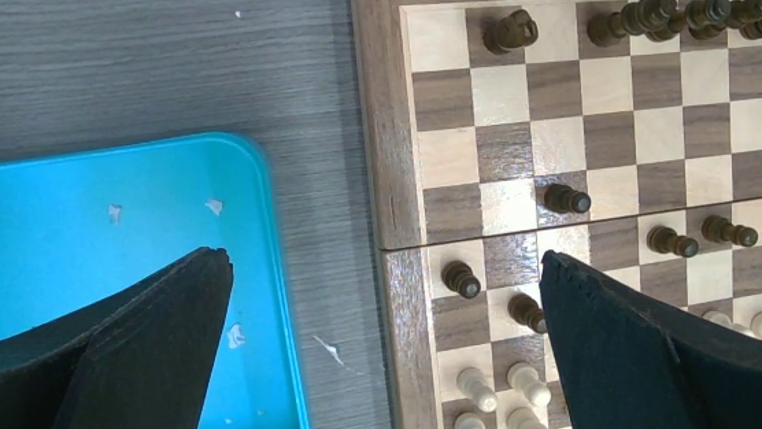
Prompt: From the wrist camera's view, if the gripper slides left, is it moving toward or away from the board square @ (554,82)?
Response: away from

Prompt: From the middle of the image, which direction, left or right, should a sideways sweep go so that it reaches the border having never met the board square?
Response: left

